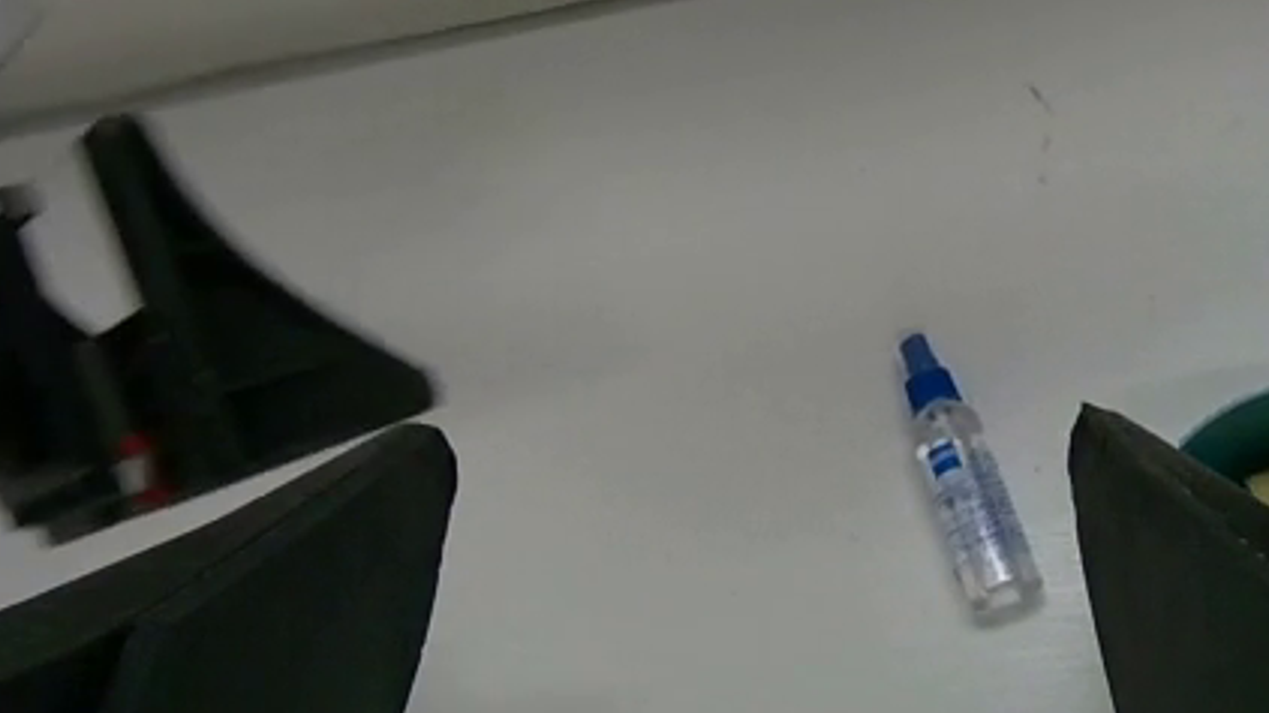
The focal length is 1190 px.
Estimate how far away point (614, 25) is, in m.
0.73
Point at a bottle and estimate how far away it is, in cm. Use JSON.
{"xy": [978, 518], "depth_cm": 52.4}
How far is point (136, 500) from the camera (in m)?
0.30
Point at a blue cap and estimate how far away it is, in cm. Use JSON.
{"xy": [930, 383], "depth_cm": 55.2}
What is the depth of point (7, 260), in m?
0.29
